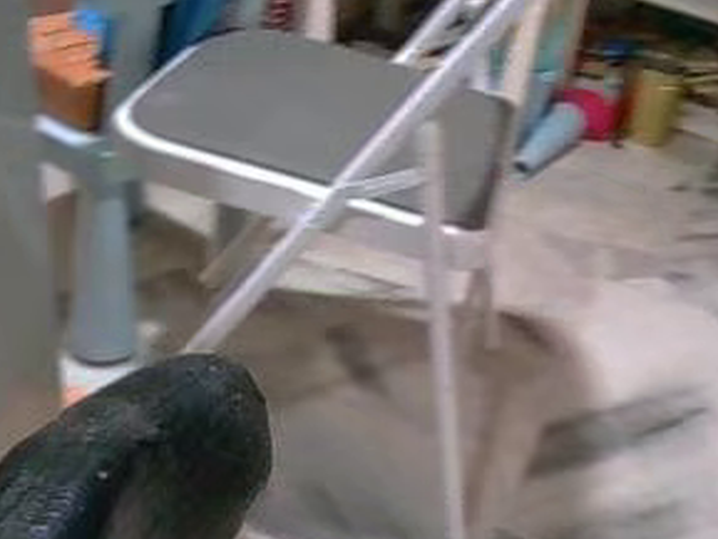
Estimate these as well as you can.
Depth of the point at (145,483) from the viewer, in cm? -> Around 7.6 cm.
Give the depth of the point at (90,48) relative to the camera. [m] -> Around 1.265 m.
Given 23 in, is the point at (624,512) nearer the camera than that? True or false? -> False.
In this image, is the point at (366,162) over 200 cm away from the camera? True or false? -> False.
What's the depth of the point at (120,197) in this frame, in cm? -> Around 125.0 cm.
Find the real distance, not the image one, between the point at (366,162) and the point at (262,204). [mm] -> Around 120 mm.
